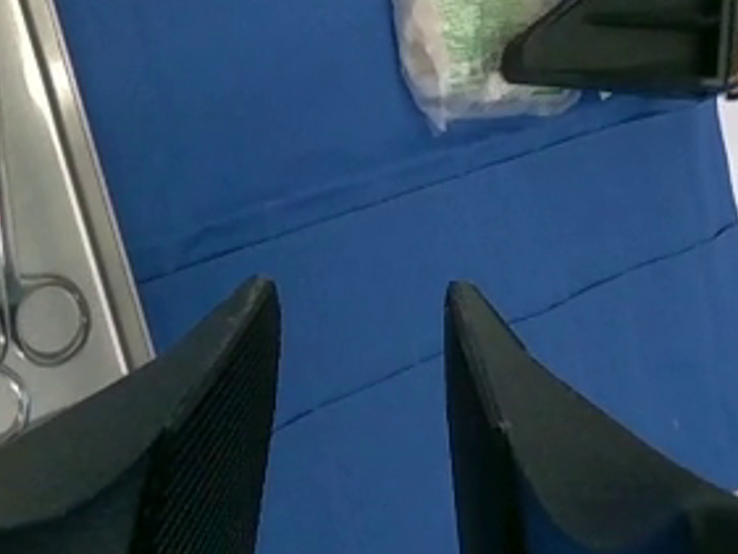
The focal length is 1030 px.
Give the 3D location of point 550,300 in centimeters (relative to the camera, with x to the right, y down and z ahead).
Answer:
(7.9, 1.0, 44.8)

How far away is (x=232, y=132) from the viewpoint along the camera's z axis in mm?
364

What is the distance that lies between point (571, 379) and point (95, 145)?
0.23 m

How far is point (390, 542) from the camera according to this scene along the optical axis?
0.41 meters

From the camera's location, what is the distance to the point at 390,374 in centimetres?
40.6

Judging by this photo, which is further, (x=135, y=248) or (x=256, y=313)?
(x=135, y=248)

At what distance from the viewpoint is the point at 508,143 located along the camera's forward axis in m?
0.43

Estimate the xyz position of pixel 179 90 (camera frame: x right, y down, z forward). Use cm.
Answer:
(-6.5, -6.5, 35.3)

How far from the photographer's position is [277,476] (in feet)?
1.25

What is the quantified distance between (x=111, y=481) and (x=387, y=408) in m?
0.33

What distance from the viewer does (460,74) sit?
38.0 cm

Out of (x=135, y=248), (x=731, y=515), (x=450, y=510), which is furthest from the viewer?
(x=450, y=510)

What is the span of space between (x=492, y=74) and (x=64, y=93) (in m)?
0.17

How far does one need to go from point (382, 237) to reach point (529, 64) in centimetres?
8.7

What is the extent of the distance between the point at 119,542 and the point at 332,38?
1.096 ft

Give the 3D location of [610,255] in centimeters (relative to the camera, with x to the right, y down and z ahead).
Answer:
(11.0, -1.0, 46.7)

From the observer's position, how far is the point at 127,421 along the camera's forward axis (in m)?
0.09

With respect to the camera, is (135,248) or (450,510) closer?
(135,248)

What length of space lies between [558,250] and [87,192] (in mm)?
209

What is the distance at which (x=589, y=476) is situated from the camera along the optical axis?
8.1cm

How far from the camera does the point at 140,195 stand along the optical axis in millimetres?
348

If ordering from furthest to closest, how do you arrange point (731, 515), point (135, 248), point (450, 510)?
point (450, 510) > point (135, 248) > point (731, 515)
